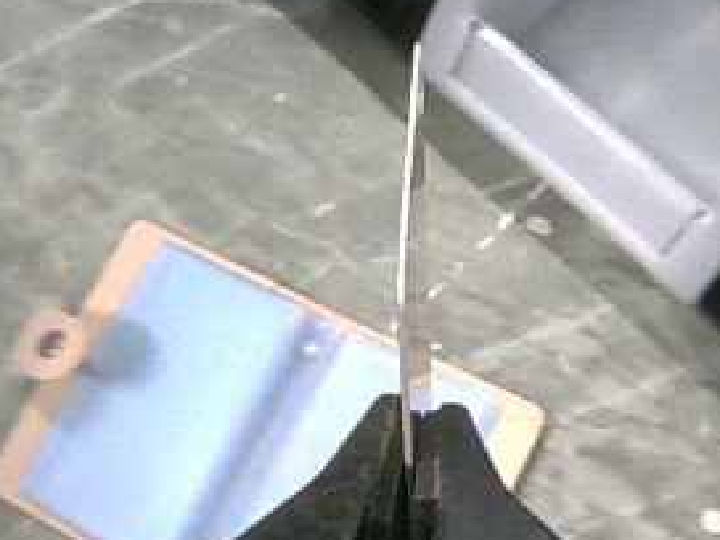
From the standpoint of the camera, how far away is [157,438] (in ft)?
1.149

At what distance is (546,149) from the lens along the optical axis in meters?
0.321

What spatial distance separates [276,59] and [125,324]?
0.110 m

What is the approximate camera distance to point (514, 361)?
0.339m

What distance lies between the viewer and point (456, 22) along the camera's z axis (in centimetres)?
32.6

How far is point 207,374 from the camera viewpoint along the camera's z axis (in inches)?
13.91

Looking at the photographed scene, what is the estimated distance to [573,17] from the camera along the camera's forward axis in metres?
0.367

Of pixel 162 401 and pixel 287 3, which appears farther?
pixel 287 3

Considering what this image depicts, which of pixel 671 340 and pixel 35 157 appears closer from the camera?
pixel 671 340

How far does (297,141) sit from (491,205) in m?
0.074

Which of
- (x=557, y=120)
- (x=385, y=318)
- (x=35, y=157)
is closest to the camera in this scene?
(x=557, y=120)

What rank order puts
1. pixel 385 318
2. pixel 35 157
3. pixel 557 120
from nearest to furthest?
pixel 557 120 < pixel 385 318 < pixel 35 157

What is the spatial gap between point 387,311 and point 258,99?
0.094 metres

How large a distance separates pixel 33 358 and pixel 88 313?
34 mm

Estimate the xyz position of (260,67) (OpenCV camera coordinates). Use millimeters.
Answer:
(-36, -74, 388)

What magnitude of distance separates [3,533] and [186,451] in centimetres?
6.8

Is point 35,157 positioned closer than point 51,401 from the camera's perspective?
No

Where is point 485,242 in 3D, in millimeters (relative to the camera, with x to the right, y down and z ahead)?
(43, -9, 353)

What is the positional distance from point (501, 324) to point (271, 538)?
0.256m

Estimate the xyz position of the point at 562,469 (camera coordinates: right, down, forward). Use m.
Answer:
(0.065, 0.064, 0.326)

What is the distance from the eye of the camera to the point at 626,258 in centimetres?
34.2

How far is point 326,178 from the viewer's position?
14.58 inches

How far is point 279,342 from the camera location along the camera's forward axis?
35.3 cm
